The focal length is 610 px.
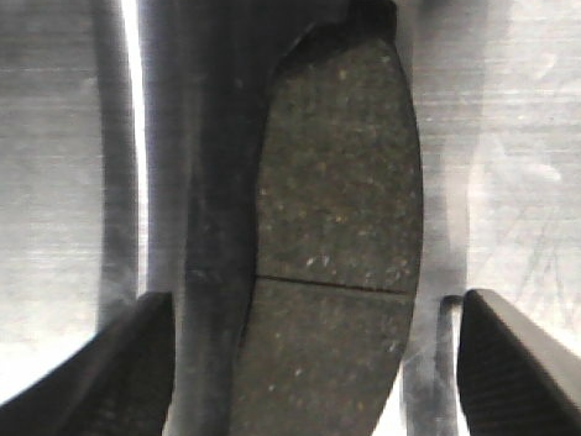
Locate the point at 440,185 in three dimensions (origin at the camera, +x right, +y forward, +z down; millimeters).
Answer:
(32, 130, -7)

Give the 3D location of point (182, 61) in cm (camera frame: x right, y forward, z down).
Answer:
(-2.3, 12.9, -3.3)

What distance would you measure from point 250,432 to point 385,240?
0.05 meters

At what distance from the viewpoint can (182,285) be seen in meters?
0.14

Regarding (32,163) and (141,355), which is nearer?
(141,355)

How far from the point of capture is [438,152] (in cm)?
12.8

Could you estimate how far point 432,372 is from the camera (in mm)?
141

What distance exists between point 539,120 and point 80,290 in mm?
109

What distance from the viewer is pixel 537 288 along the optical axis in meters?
0.13

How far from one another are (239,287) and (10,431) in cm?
7.2

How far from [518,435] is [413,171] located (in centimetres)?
5.0

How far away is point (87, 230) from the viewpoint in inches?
5.59

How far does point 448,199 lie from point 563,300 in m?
0.03

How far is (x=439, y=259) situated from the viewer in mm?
134

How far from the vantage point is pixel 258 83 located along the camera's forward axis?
129 mm

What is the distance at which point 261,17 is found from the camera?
0.410 feet

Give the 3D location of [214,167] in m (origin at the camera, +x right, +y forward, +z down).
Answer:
(-0.017, 0.135, -0.011)

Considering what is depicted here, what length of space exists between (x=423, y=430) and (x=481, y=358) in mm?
44

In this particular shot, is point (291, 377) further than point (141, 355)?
Yes

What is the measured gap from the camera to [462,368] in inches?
4.76
